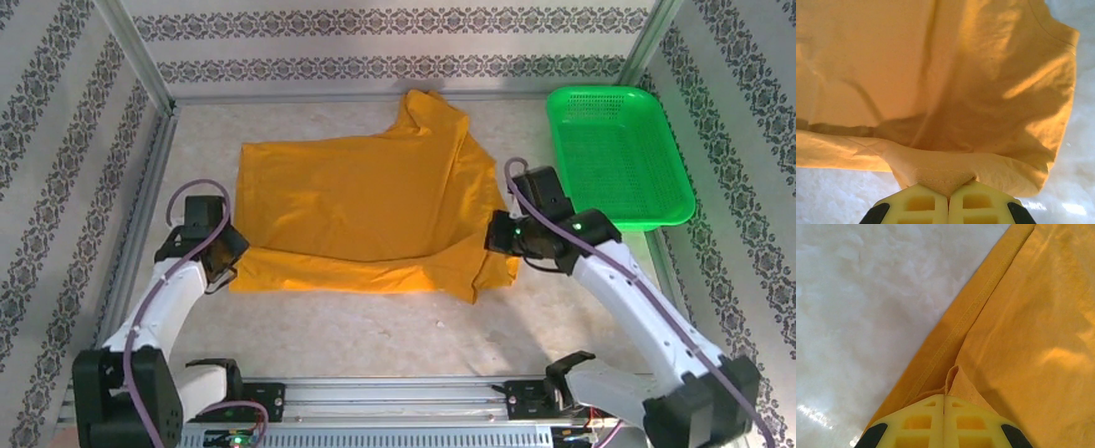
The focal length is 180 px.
(1) Given the point at 1061,14 and the point at 834,30, return the one farther from the camera.
Solution: point at 834,30
(2) Tell me whether the point at 863,90 is closer to the camera than the point at 1051,114. (Y/N)
Solution: N.
(3) Guess how far the point at 1033,56 is from the lens. Report lengths in centimeters.
Solution: 21.6
(4) Find the depth of the point at 1025,54. Report lengths in centimeters.
Solution: 22.0
